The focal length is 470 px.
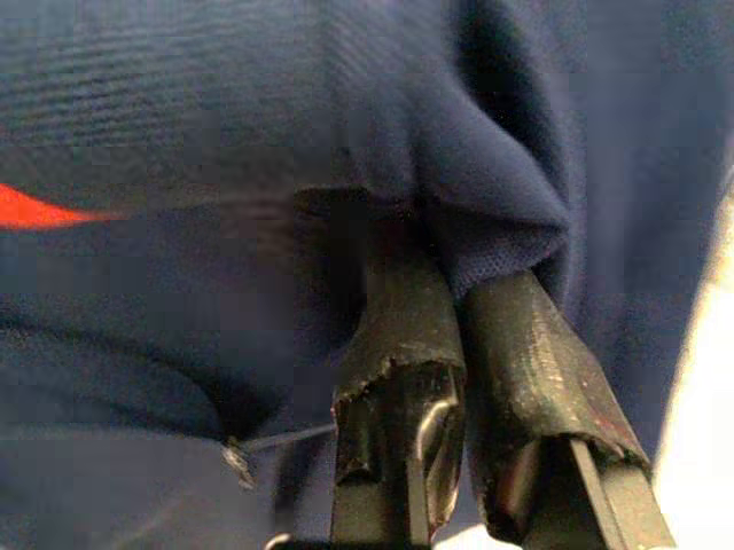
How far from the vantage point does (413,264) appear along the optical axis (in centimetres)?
7.1

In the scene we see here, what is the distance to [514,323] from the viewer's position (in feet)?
0.20

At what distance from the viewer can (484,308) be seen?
6.2cm

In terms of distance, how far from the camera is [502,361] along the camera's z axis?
59 mm

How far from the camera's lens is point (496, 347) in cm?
6.0

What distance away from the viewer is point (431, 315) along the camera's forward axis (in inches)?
2.39

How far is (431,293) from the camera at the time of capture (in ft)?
0.21

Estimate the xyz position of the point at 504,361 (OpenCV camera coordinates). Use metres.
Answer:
(0.017, 0.012, 0.059)

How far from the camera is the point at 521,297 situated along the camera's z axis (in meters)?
0.06

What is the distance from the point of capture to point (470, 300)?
0.07 metres
